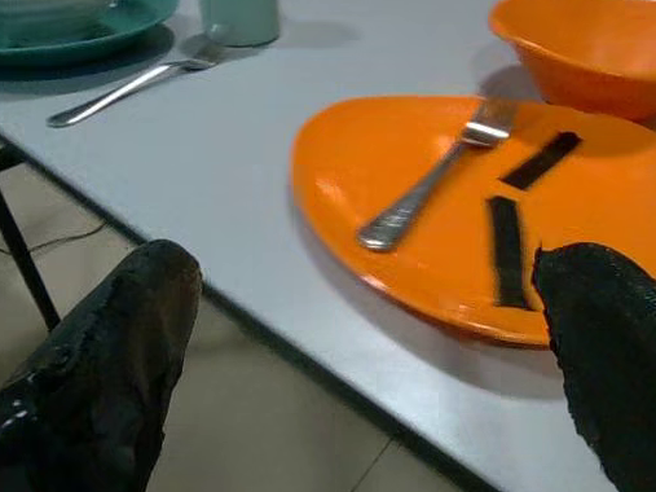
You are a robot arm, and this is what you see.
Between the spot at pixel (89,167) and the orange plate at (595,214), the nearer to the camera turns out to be the orange plate at (595,214).
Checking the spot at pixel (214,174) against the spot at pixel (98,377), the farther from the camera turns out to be the spot at pixel (214,174).
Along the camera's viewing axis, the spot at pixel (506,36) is 13 inches out.
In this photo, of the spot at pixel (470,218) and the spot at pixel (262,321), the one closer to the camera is the spot at pixel (262,321).
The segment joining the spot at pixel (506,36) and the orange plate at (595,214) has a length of 5 inches.
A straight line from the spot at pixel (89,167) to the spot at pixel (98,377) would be 12 inches long.
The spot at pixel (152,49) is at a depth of 19 inches.
